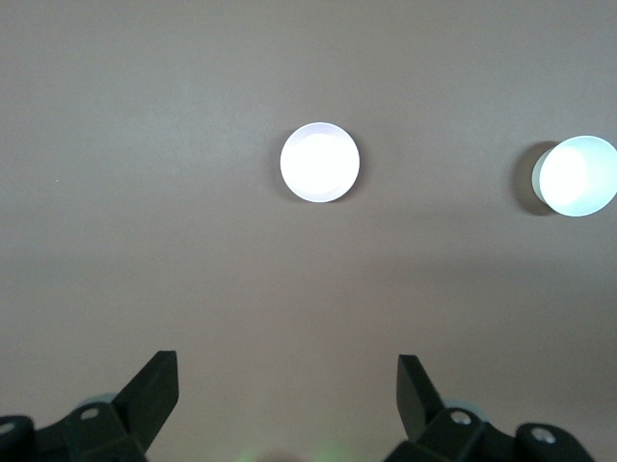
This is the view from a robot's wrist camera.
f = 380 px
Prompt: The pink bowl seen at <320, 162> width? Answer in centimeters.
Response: 12.4

